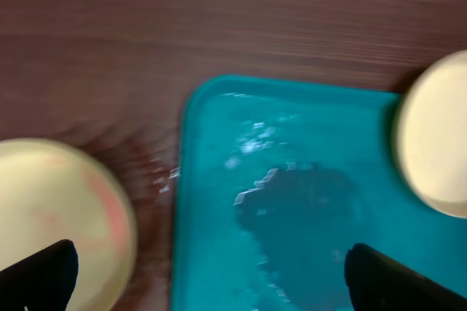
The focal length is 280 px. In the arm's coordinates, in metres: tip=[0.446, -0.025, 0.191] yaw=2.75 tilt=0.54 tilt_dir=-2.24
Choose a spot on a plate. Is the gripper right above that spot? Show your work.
Plate: pixel (442, 124)
Spot straight below the gripper: (180, 200)
Offset right in the image ≈ 0.300 m
Offset up in the image ≈ 0.088 m
Image right, in the arm's axes = (cos(yaw), sin(yaw)) = (cos(2.75), sin(2.75)) = (-0.924, 0.382)
Image up, in the arm's axes = (-sin(yaw), cos(yaw)) = (-0.382, -0.924)
Move = offset right * image right + offset up * image up = 0.300 * (-0.924, 0.382) + 0.088 * (-0.382, -0.924) = (-0.311, 0.033) m
New position = tip + move = (0.446, -0.025) + (-0.311, 0.033) = (0.135, 0.008) m
Distance to move = sqrt((-0.311)^2 + 0.033^2) = 0.313 m
Lined up (within 0.02 m)? 0.313 >= 0.02, so no
